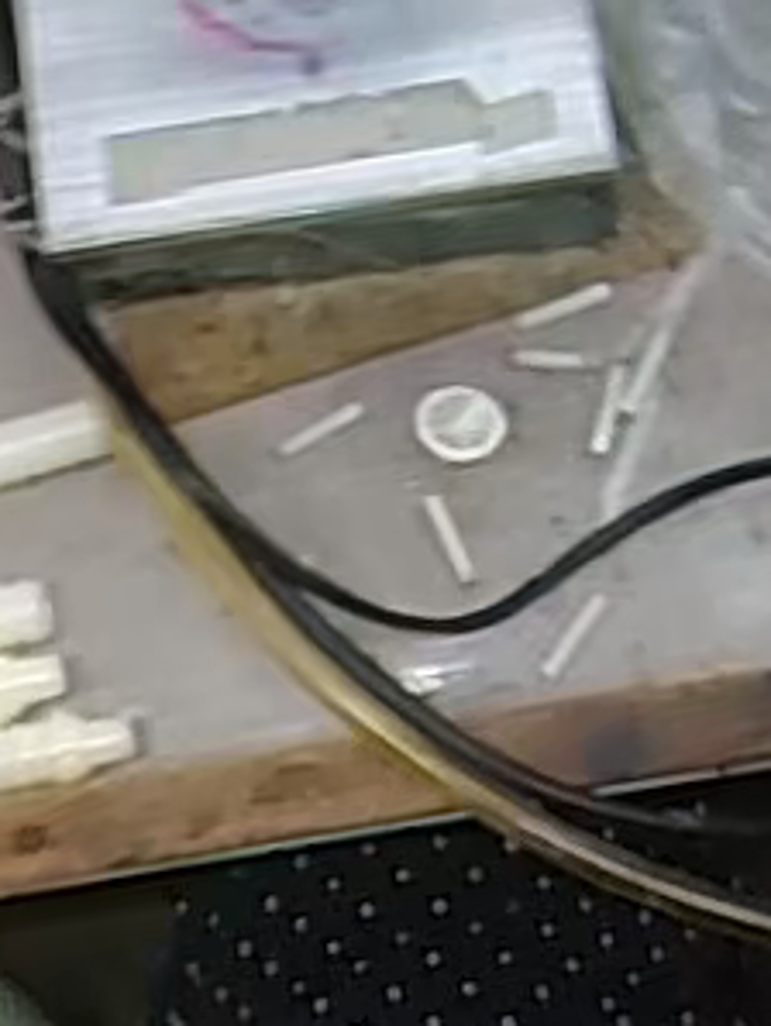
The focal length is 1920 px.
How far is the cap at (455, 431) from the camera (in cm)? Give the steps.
Opposite edges: (412, 428), (510, 428)
Actual size ≈ 2.2 cm
Size in the image = 510 − 412 = 98 px
Depth = focal length × actual size ÷ size in the image = 1920 × 2.2 ÷ 98 = 43.1 cm
